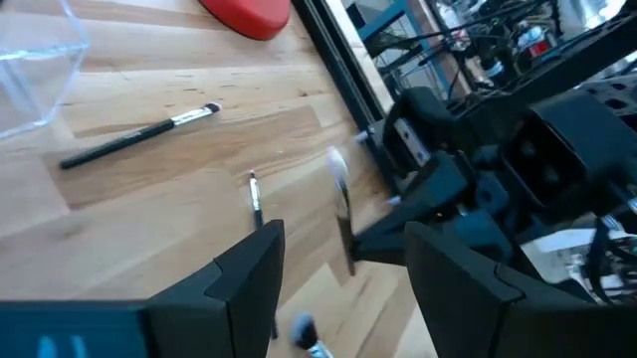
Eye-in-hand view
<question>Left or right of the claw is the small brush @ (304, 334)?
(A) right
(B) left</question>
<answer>(B)</answer>
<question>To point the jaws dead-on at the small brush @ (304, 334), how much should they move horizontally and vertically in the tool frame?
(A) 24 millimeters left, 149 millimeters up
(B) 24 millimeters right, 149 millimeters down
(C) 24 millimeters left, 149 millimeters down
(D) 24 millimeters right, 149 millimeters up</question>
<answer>(C)</answer>
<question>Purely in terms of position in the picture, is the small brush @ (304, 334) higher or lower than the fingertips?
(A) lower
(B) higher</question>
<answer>(A)</answer>
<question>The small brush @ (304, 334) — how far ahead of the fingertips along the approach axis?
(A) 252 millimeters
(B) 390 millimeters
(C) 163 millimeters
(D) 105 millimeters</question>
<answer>(D)</answer>
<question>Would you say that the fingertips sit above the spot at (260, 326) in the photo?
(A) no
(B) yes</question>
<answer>(B)</answer>
